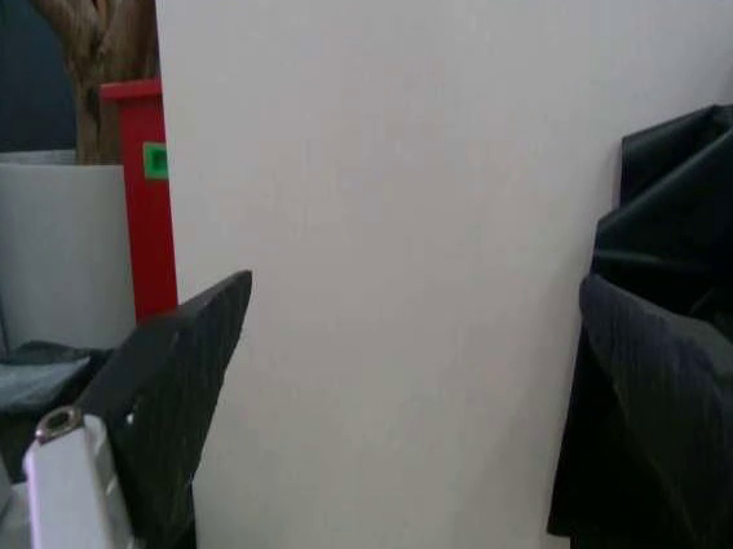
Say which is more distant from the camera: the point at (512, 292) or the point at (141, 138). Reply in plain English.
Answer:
From the camera's viewpoint, the farther of the point at (512, 292) and the point at (141, 138) is the point at (141, 138).
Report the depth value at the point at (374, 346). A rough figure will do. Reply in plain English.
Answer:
The z-distance from the camera to the point at (374, 346) is 45 centimeters.
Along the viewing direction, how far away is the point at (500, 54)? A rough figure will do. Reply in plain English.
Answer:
The distance between the lens and the point at (500, 54) is 39 centimeters.
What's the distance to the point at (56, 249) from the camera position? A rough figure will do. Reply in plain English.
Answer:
The distance from the camera to the point at (56, 249) is 68 centimeters.
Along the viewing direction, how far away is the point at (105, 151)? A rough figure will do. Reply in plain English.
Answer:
The range from the camera to the point at (105, 151) is 80 centimeters.
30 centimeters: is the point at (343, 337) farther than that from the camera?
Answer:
Yep.
